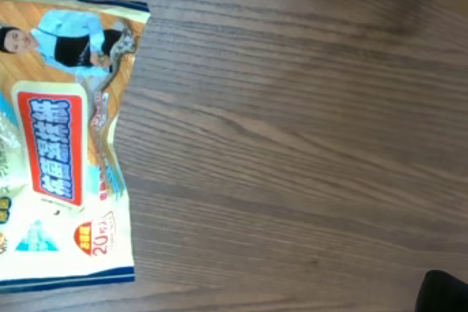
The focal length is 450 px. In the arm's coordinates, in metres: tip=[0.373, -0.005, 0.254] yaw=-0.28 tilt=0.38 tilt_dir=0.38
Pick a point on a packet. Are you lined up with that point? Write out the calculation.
Packet: at (41, 40)
Where the gripper would land: (76, 120)
Offset right in the picture: about -0.020 m
Offset up in the picture: about 0.051 m
Picture right, in the arm's axes = (cos(yaw), sin(yaw)) = (cos(-0.28), sin(-0.28)) = (0.961, -0.276)
Picture up, in the arm's axes = (-sin(yaw), cos(yaw)) = (0.276, 0.961)
Move = offset right * picture right + offset up * picture up = -0.020 * (0.961, -0.276) + 0.051 * (0.276, 0.961) = (-0.005, 0.055) m
Target = tip + move = (0.373, -0.005) + (-0.005, 0.055) = (0.368, 0.050) m
Length of the move = sqrt((-0.005)^2 + 0.055^2) = 0.055 m
Lined up (within 0.02 m)? 0.055 >= 0.02, so no
